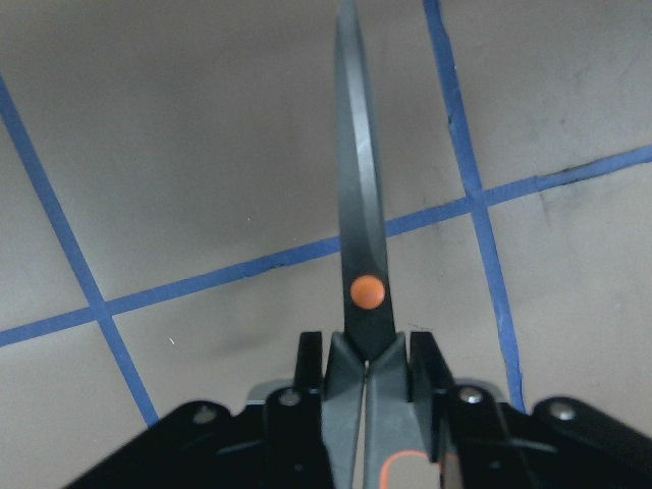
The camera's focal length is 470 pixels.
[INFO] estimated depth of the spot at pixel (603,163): 27.4 cm
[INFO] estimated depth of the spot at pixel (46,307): 28.8 cm
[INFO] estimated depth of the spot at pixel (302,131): 26.8 cm
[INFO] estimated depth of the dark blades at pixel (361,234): 14.0 cm
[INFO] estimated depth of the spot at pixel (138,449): 9.1 cm
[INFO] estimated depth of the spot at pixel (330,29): 25.7 cm
